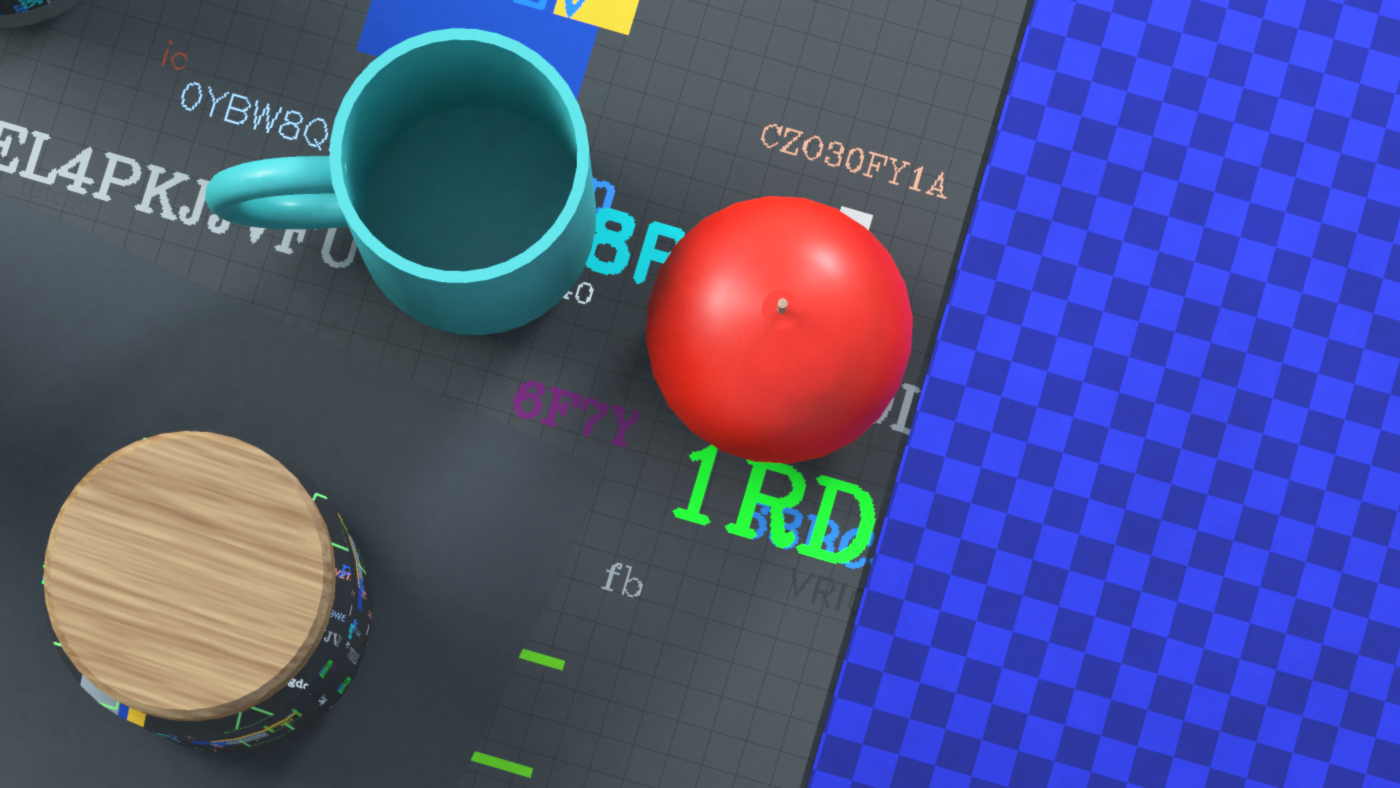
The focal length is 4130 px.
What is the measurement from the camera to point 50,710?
1140 millimetres

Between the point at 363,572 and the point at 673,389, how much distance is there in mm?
97

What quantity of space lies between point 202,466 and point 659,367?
0.134 meters

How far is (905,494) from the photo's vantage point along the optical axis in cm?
207.6

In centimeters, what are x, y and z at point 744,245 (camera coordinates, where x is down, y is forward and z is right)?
(-3.9, 109.7, 1.2)

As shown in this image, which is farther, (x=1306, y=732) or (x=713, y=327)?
(x=1306, y=732)

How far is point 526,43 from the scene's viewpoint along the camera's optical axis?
3.832 ft

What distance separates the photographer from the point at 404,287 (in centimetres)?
110.3

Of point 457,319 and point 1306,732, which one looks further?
point 1306,732

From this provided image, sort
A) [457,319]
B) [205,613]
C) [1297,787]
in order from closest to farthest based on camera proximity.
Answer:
[205,613] < [457,319] < [1297,787]

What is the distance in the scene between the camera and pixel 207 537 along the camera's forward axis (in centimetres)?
104.5

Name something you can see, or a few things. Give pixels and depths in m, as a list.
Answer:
- mug (444, 181): 1.158 m

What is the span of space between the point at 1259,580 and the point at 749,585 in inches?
37.89

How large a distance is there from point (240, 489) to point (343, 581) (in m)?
0.038

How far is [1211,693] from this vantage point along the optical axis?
2.062 m

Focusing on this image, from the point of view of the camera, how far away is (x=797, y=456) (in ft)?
3.649

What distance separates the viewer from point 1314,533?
2074 mm

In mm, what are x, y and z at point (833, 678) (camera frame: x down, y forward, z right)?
(79, 1143, 37)
